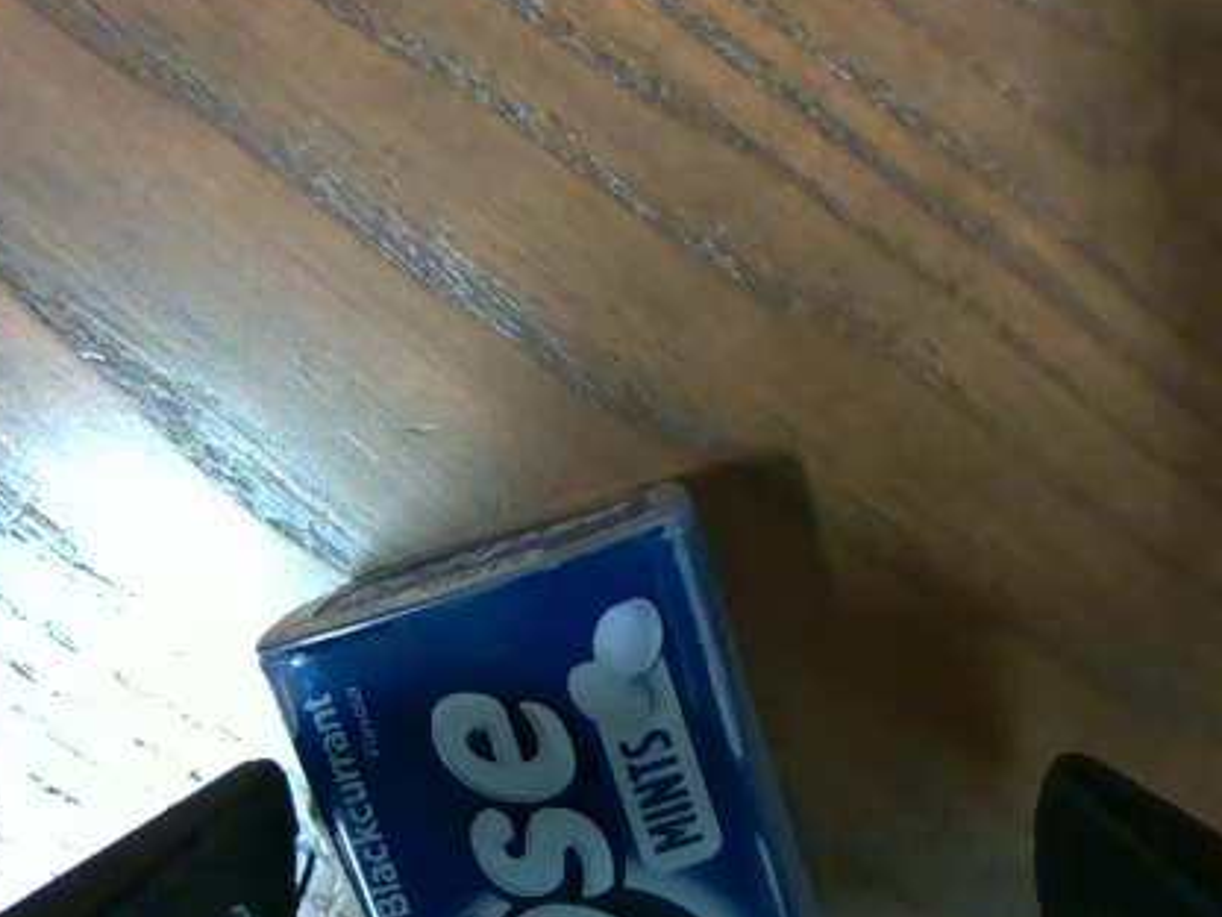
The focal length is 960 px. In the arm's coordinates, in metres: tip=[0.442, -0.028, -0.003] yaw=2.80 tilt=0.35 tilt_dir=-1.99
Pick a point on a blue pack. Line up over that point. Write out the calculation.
Blue pack: pixel (506, 683)
Spot straight below the gripper: (650, 836)
Gap right in the picture ≈ -0.012 m
Gap up in the picture ≈ 0.019 m
Picture right, in the arm's axes = (cos(yaw), sin(yaw)) = (cos(2.80), sin(2.80)) = (-0.942, 0.335)
Picture up, in the arm's axes = (-sin(yaw), cos(yaw)) = (-0.335, -0.942)
Move = gap right × picture right + gap up × picture up = -0.012 × (-0.942, 0.335) + 0.019 × (-0.335, -0.942) = (0.005, -0.022) m
Target = tip + move = (0.442, -0.028) + (0.005, -0.022) = (0.447, -0.050) m
Length of the move = √(0.005² + (-0.022)²) = 0.023 m
Lined up to begin with (within 0.02 m)? 0.023 ≥ 0.02, so no
